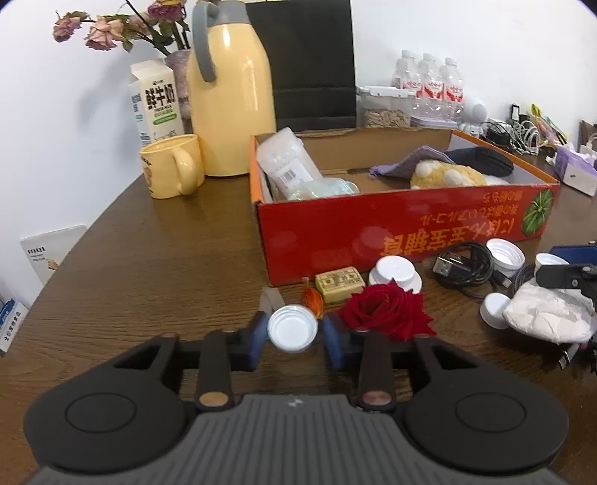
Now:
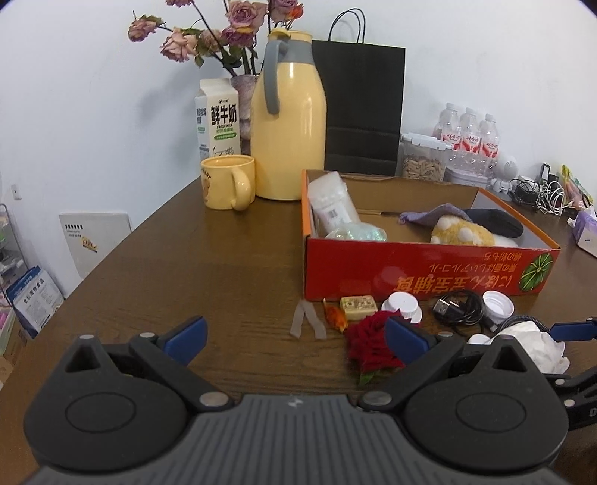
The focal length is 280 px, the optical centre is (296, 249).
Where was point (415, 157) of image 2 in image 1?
[376, 110]
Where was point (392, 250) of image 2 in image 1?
[370, 204]
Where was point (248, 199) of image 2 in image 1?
[195, 180]
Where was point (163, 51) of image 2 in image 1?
[88, 43]
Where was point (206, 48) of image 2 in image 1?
[135, 31]
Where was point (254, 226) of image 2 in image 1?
[205, 208]
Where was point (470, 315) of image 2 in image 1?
[478, 271]
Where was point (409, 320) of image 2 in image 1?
[410, 290]
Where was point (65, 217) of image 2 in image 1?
[27, 242]
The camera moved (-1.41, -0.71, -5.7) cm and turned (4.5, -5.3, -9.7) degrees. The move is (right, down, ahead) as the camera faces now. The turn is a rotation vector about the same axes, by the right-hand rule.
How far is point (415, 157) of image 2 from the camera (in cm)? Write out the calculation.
Match in image 1: (376, 110)
Lens distortion: too large to triangulate
Depth ≈ 55.8 cm
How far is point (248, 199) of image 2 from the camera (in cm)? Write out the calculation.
Match in image 1: (195, 180)
Lens distortion: too large to triangulate
Depth ≈ 42.3 cm
